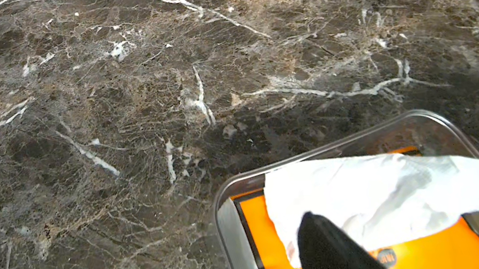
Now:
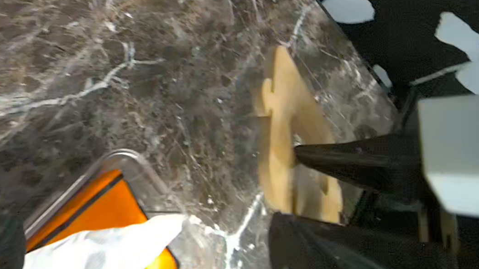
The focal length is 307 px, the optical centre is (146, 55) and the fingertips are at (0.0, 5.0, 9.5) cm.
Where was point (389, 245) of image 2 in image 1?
out of view
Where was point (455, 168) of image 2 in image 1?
out of view
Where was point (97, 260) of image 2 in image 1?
[415, 180]
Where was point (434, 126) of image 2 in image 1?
out of view
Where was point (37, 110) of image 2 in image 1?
[305, 95]
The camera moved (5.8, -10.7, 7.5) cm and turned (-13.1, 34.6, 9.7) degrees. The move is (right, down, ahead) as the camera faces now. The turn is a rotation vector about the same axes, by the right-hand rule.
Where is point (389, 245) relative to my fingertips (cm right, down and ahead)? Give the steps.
Same point in image 1: out of view, so can't triangulate
Depth ~ 15.2 cm
Right of the camera ~ 12.0 cm
Down from the camera ~ 8.8 cm
Offset = (right, down, depth) - fingertips = (12.0, 8.8, 15.2) - (0.0, 5.0, 9.5) = (12.0, 3.8, 5.7) cm
Would the fingertips close on that exact spot? no
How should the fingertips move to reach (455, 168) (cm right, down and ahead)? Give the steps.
Same point in image 1: out of view, so can't triangulate
Depth ~ 10.1 cm
Right of the camera ~ 10.2 cm
Down from the camera ~ 3.5 cm
Offset = (right, down, depth) - fingertips = (10.2, 3.5, 10.1) - (0.0, 5.0, 9.5) = (10.2, -1.5, 0.6) cm
Would the fingertips close on that exact spot? no
